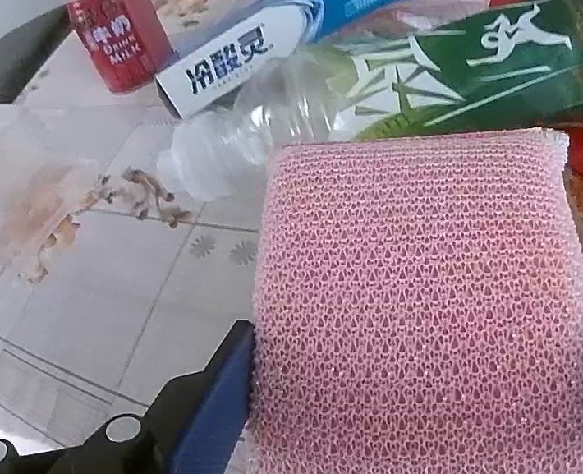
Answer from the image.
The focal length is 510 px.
**Let me know how far beyond the surface at column 167, row 223 the surface at column 68, row 54 sits along the viewing direction. Don't use digits.**
Twenty-two centimetres

**What's the distance from my viewpoint to the surface at column 62, row 217? Don't use digits.**
Thirty-two centimetres

**in the picture how much farther away the surface at column 83, row 369 is than the surface at column 212, row 434
Don't use digits.**
Fifteen centimetres

**Is the surface at column 303, row 457 more distant from the camera than 4.7 centimetres? Yes or no?**
Yes

**What distance is the surface at column 122, row 41 from the camera at? Don't use digits.**
Thirty-five centimetres

